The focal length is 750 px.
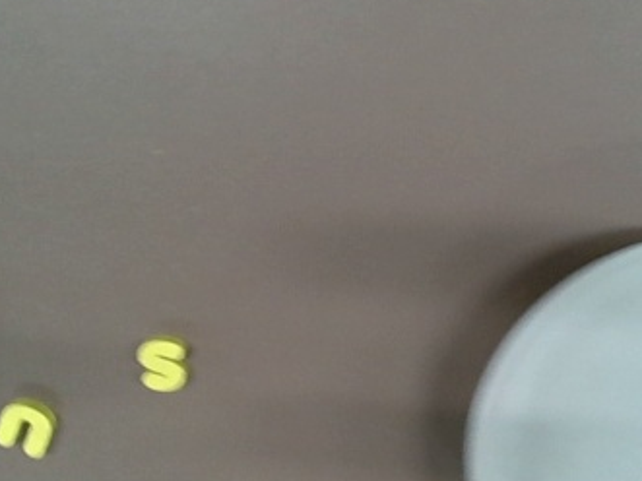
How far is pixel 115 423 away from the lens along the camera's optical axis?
0.357m

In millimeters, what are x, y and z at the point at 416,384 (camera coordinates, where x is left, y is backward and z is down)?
(-45, -348, 68)

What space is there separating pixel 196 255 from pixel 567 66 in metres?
0.178

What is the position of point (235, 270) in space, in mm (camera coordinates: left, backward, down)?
(38, -339, 14)

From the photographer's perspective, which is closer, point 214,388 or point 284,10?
point 284,10

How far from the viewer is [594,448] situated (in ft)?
1.134

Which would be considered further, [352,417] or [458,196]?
[352,417]

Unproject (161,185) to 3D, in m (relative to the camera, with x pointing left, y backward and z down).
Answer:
(0.068, -0.332, -0.023)

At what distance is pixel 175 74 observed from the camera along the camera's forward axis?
12.69 inches

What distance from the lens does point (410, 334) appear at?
0.343 meters

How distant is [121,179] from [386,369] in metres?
0.145

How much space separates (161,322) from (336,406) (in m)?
0.090

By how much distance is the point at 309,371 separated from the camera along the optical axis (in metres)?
0.348

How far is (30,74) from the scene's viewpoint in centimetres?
32.4

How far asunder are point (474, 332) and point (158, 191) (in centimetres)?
15.5

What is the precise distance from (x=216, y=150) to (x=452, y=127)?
3.98 inches

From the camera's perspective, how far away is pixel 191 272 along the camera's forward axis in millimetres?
340

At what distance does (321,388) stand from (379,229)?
0.264 feet

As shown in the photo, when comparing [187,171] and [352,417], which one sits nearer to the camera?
[187,171]

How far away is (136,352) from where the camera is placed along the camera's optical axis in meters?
0.349

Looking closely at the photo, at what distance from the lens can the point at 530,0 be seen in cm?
31.2
